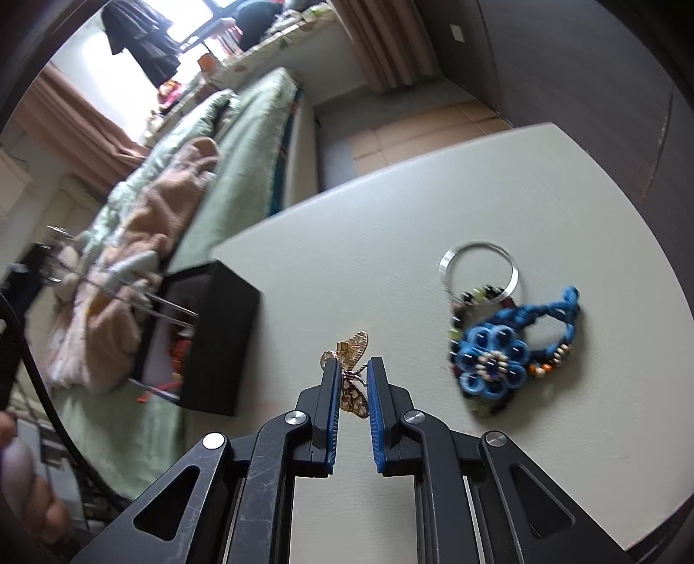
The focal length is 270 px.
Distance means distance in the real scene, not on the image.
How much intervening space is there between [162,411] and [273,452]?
0.272 meters

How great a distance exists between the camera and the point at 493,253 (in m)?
0.159

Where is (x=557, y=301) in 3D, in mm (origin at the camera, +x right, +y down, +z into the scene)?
(125, 2, 127)

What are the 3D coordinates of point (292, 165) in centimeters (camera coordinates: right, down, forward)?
(-17.2, -38.7, 69.8)

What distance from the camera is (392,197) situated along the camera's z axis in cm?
21.9

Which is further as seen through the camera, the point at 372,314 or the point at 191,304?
the point at 191,304

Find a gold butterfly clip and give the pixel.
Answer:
[349,370]

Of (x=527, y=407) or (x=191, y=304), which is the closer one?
(x=527, y=407)

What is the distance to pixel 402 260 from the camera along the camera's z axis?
188 millimetres

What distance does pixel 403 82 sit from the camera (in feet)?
3.607

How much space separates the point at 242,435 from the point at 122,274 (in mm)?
325

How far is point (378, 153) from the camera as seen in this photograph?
0.981m

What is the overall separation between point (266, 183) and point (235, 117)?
42.9 centimetres

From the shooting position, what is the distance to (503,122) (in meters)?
0.777

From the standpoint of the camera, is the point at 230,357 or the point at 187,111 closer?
the point at 230,357

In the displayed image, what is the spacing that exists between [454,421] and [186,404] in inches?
6.89

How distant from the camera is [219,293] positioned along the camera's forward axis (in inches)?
7.53

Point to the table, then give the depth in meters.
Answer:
[391,226], 0.206 meters

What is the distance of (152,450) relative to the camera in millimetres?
212
